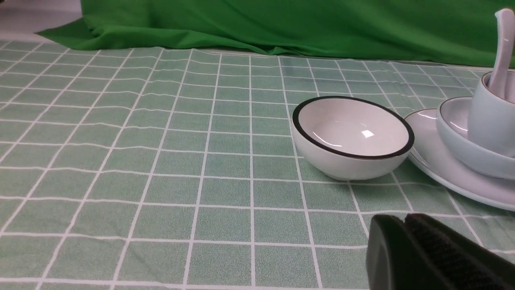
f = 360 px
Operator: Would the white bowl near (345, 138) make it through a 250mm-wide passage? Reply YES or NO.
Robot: YES
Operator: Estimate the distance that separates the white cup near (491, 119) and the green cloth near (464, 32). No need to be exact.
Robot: 346mm
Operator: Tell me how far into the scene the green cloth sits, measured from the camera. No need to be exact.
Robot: 623mm
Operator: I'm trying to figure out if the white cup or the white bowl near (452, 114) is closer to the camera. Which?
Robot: the white cup
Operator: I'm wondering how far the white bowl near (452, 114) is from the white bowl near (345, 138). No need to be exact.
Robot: 137mm
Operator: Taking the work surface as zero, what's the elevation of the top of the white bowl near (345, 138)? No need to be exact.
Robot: 52mm
